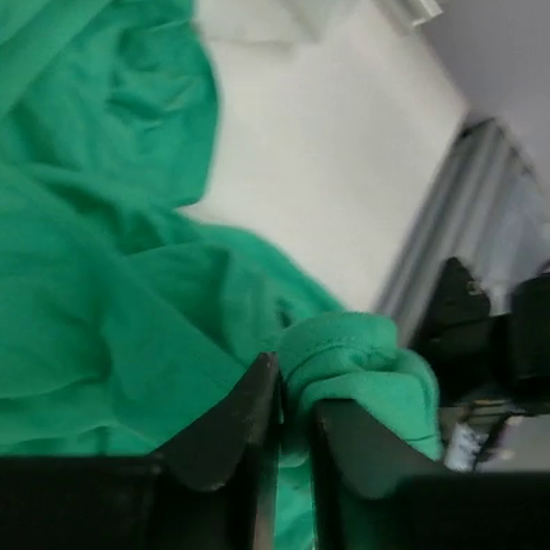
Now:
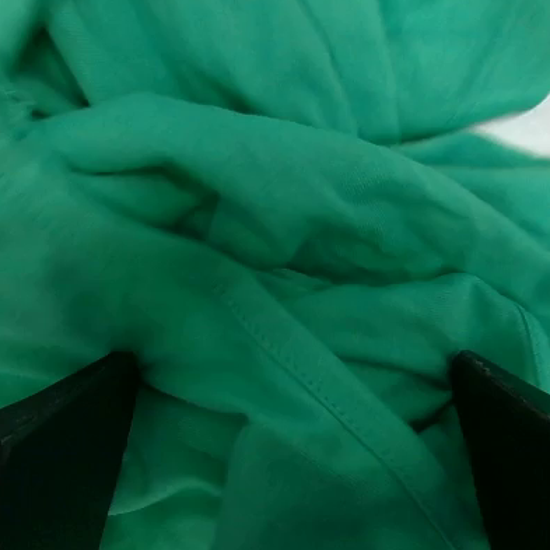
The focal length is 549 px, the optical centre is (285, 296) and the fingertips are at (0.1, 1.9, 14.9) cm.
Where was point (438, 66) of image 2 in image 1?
[158, 180]
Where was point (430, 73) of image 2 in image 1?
[156, 182]
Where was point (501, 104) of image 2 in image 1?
[185, 198]
